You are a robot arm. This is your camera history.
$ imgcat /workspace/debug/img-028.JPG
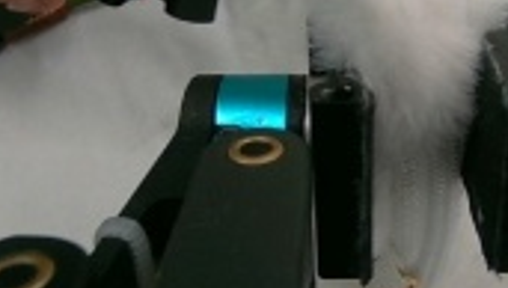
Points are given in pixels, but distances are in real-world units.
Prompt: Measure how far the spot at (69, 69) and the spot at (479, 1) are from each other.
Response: ~0.251 m

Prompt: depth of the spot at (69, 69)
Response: ~0.317 m

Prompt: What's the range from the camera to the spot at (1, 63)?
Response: ~0.334 m

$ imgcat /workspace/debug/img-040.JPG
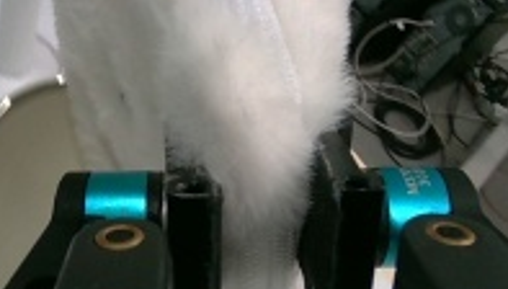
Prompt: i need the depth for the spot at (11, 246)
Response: ~0.187 m

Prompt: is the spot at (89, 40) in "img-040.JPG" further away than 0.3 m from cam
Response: no

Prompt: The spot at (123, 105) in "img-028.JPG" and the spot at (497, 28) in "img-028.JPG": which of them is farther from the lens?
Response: the spot at (123, 105) in "img-028.JPG"

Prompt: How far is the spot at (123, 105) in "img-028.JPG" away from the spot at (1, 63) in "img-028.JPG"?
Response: ~0.084 m

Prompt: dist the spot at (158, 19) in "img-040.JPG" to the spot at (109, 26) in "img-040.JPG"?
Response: ~0.018 m

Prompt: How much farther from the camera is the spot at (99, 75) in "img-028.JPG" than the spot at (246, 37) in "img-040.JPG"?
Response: 0.208 m

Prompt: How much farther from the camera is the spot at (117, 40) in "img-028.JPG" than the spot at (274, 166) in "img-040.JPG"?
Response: 0.223 m

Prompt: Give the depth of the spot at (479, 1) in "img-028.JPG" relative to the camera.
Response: ~0.098 m

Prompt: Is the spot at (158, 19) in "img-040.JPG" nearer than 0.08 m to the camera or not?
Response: no

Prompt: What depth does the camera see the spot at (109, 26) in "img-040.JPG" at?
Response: ~0.115 m

